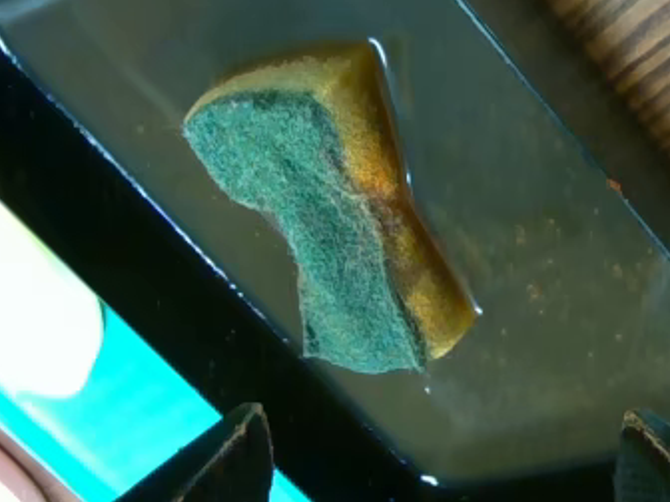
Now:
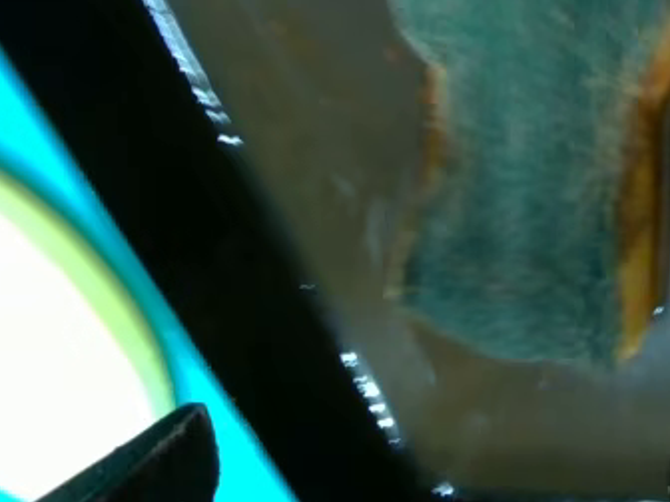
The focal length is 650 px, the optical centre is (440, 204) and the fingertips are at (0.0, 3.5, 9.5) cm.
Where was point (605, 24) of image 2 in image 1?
[309, 175]
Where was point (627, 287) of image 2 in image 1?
[417, 311]
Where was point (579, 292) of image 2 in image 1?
[387, 321]
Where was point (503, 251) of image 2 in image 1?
[328, 308]
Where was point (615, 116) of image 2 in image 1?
[362, 213]
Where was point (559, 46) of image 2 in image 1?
[294, 193]
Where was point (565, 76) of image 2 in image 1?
[309, 205]
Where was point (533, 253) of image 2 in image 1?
[346, 305]
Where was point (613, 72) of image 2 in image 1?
[337, 194]
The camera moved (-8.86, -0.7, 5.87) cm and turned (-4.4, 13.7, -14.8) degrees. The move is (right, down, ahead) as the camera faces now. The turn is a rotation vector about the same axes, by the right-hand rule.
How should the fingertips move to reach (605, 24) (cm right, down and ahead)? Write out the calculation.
Same point in image 1: (309, 175)
Lens distortion: small
Corrected for the turn = (309, 175) rotated by (4.4, -13.7, 14.8) degrees = (155, 64)
Parallax in x = 155 − 605 = -450 px
Pixels from centre = 155 − 440 = -285 px
Depth = (focal length × move right − pixels from centre × move ahead) / parallax = (650 × (-8.86) − (-285) × 5.87) / (-450) = (-5759 − (-1672.95)) / (-450) = -4086.05 / (-450) = 9.1 cm
Right of the camera = (x − centre x) × depth / focal length = (605 − 440) × 9.1 / 650 = 2.3 cm
Down from the camera = (y − centre y) × depth / focal length = (24 − 204) × 9.1 / 650 = -2.5 cm
From the fingertips = (right, down, depth) − fingertips = (2.3, -2.5, 9.1) − (0.0, 3.5, 9.5) = (2.3, -6.0, -0.4) cm
Is that point where the fingertips would close? no
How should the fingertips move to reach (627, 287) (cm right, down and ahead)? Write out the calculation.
Same point in image 1: (417, 311)
Lens distortion: small
Corrected for the turn = (417, 311) rotated by (4.4, -13.7, 14.8) degrees = (238, 234)
Parallax in x = 238 − 627 = -389 px
Pixels from centre = 238 − 440 = -202 px
Depth = (focal length × move right − pixels from centre × move ahead) / parallax = (650 × (-8.86) − (-202) × 5.87) / (-389) = (-5759 − (-1185.74)) / (-389) = -4573.26 / (-389) = 11.8 cm
Right of the camera = (x − centre x) × depth / focal length = (627 − 440) × 11.8 / 650 = 3.4 cm
Down from the camera = (y − centre y) × depth / focal length = (287 − 204) × 11.8 / 650 = 1.5 cm
From the fingertips = (right, down, depth) − fingertips = (3.4, 1.5, 11.8) − (0.0, 3.5, 9.5) = (3.4, -2.0, 2.3) cm
Is that point where the fingertips would close? no
